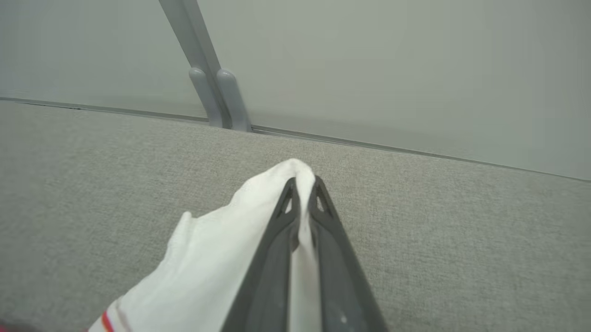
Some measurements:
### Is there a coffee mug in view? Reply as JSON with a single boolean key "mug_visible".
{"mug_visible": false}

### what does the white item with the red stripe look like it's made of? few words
Soft fabric

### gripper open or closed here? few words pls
Closed

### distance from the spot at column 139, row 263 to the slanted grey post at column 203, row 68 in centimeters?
42.4cm

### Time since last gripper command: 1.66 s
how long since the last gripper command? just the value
1.66 s

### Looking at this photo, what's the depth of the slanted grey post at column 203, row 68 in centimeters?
47.2cm

